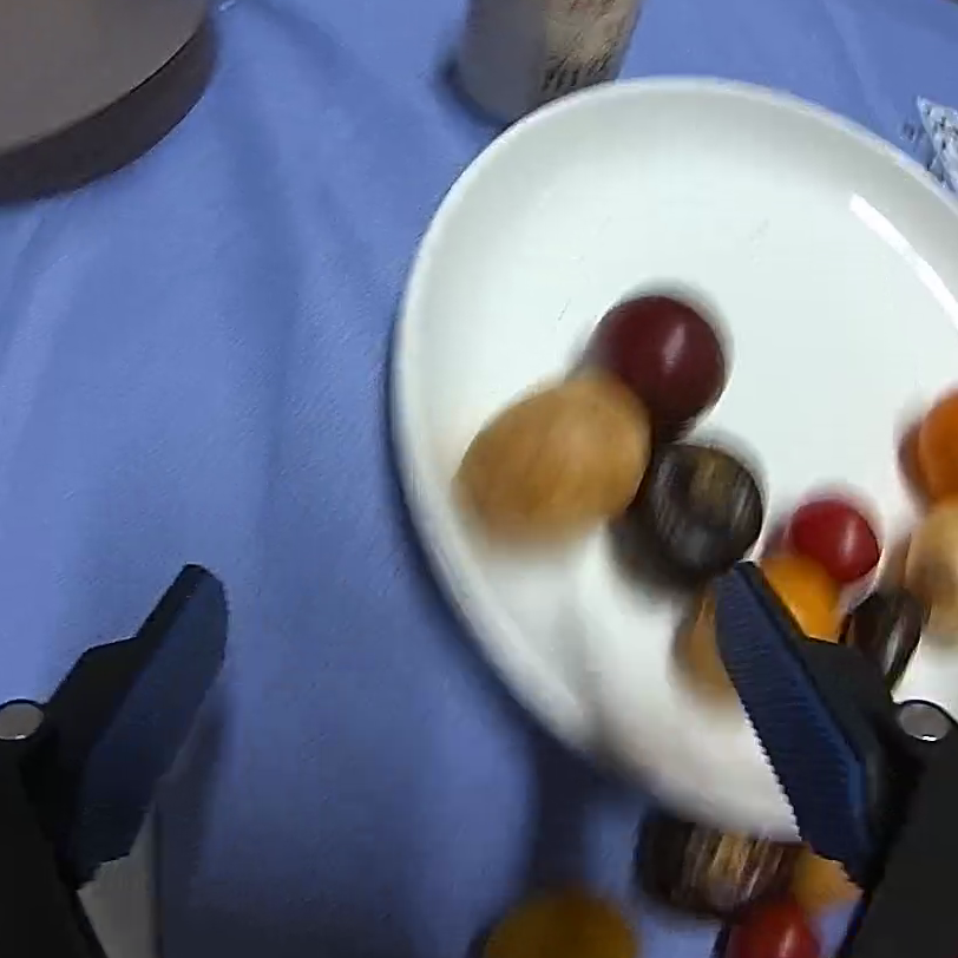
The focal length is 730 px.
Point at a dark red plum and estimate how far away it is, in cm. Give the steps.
Pixel: (662, 350)
Endpoints: (620, 305), (706, 409)
Size in the image = √((706 − 620)² + (409 − 305)²) = 135 px
Real size ≈ 3.6 cm
Distance from the camera = focal length × real size ÷ size in the image = 730 × 3.6 ÷ 135 = 19.5 cm
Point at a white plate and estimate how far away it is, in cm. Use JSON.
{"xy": [707, 168], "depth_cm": 25.9}
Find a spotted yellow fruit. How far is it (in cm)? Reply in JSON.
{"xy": [553, 457], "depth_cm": 16.8}
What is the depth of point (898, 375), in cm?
23.8
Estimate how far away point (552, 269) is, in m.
0.232
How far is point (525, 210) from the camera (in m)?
0.229
